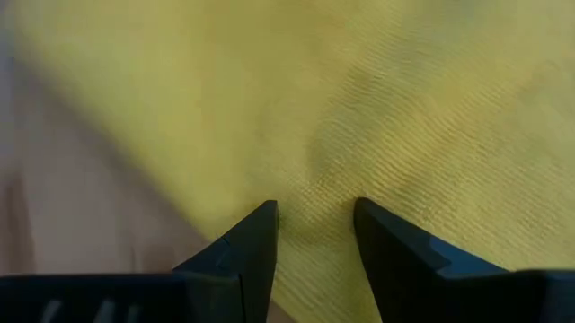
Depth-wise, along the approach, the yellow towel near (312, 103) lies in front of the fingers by 2 cm.
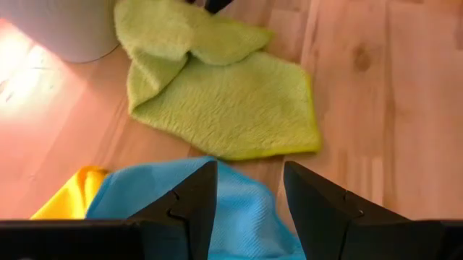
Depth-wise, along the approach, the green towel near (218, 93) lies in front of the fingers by 14 cm.
